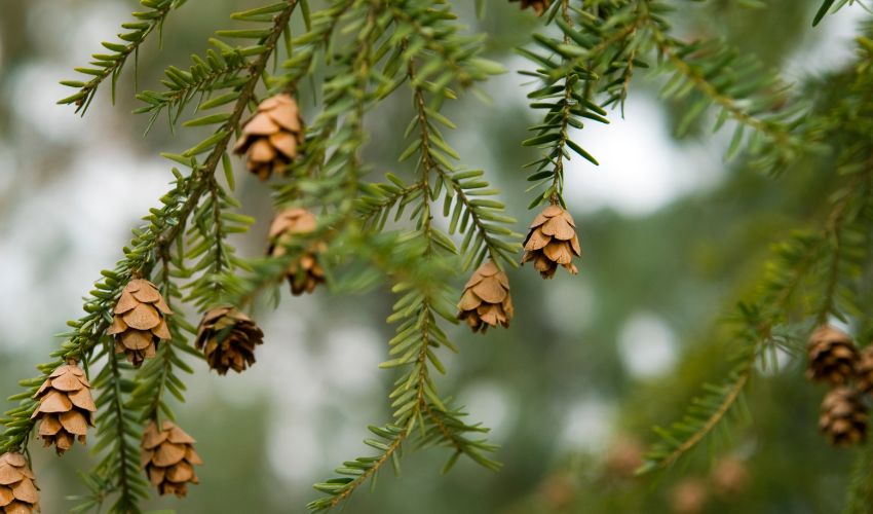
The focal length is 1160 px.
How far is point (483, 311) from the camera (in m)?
0.259
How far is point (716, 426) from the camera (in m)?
0.332
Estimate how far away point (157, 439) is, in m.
0.274
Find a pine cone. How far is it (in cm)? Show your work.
Pixel: (65, 407)
Endpoints: (59, 454), (71, 363)
Apparent span = √((71 − 59)² + (454 − 363)²) = 92 px
Actual span ≈ 2.0 cm
Distance = focal length × actual span ÷ apparent span = 1160 × 2.0 ÷ 92 = 25.2 cm
